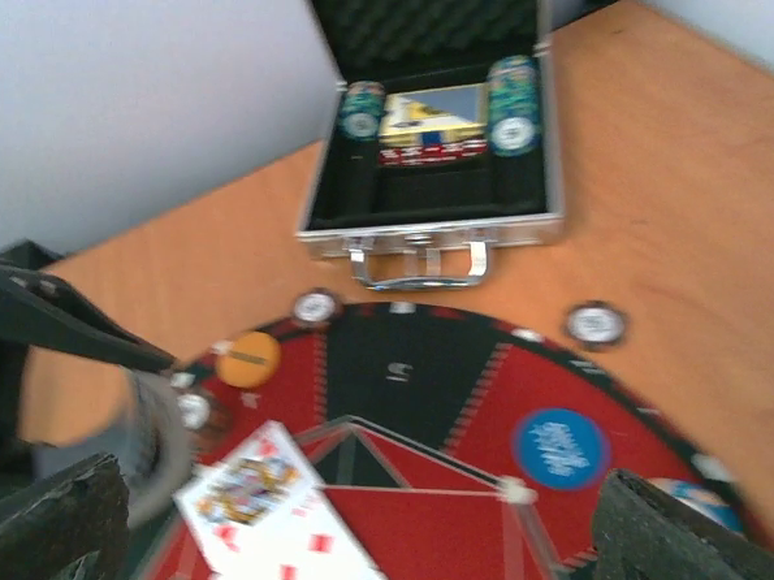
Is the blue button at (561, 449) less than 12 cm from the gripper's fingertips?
nope
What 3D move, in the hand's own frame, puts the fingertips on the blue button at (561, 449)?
11.7 cm right / 13.9 cm down / 15.9 cm forward
